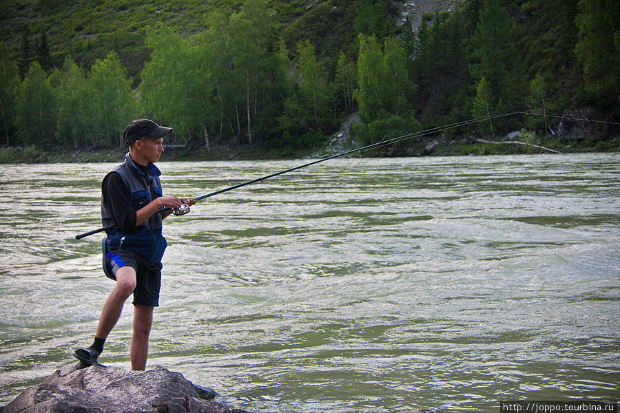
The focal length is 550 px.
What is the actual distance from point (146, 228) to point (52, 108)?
75.4 m

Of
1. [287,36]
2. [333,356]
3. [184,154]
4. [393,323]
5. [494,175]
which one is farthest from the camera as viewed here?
[287,36]

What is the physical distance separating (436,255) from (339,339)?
361 centimetres

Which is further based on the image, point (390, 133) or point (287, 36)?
point (287, 36)

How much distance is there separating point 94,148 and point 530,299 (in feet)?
225

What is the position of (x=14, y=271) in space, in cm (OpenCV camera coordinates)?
(-406, 89, 754)

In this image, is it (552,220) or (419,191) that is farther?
(419,191)

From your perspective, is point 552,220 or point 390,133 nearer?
point 552,220

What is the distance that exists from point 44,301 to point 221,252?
3.06 metres

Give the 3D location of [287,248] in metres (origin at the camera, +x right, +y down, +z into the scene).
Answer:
(-0.36, 0.66, 8.73)

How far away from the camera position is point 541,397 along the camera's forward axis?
3.26 m

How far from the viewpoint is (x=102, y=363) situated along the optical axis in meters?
4.11

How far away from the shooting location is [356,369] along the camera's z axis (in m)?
3.87

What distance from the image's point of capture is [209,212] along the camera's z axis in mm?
13766

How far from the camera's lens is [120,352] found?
4.38 m

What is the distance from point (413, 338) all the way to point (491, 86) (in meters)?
48.2

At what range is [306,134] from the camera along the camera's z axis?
5312 cm

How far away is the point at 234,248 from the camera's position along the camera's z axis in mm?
8945

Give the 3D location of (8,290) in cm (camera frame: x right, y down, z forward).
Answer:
(-358, 99, 651)

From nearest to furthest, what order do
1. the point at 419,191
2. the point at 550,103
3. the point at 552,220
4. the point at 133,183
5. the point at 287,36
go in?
the point at 133,183
the point at 552,220
the point at 419,191
the point at 550,103
the point at 287,36

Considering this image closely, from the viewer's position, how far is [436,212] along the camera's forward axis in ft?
38.5

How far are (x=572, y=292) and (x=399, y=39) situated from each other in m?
61.9

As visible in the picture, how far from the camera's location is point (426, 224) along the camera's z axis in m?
10.2
